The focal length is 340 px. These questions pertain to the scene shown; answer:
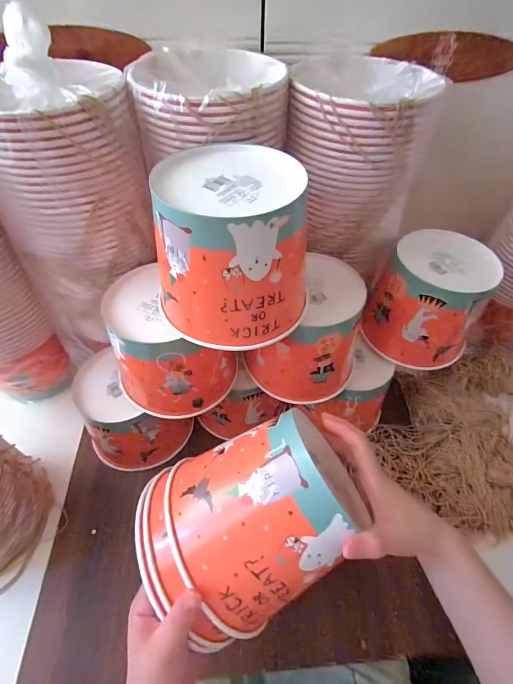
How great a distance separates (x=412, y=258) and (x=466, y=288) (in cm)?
7.4

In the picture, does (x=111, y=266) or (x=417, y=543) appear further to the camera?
(x=111, y=266)

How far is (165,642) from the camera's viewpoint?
0.849 ft

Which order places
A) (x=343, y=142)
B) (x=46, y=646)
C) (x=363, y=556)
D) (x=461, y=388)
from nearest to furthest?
(x=363, y=556) → (x=343, y=142) → (x=46, y=646) → (x=461, y=388)

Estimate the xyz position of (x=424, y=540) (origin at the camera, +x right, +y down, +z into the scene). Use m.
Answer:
(0.144, 0.171, 0.292)

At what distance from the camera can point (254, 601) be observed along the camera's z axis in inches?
10.68

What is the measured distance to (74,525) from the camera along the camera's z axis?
1.580 feet

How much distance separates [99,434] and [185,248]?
335 mm

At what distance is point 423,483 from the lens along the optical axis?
0.50 m

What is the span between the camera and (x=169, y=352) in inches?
14.24

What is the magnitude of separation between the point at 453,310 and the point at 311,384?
199mm

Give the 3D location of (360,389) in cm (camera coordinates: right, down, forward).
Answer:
(14.7, 6.8, 48.2)

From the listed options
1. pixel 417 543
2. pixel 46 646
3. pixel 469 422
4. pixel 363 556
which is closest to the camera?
pixel 363 556

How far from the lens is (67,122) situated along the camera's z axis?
30.3cm

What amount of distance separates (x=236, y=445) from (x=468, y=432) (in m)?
0.41

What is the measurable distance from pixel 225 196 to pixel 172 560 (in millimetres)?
303

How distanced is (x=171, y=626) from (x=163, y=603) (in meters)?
0.02

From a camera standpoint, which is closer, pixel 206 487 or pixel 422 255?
pixel 206 487

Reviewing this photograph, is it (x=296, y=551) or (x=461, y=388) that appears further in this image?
(x=461, y=388)

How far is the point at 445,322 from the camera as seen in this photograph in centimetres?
43.5

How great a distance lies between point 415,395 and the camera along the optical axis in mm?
597

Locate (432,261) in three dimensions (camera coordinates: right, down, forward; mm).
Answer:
(230, -106, 445)

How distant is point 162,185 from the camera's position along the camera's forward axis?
279 millimetres
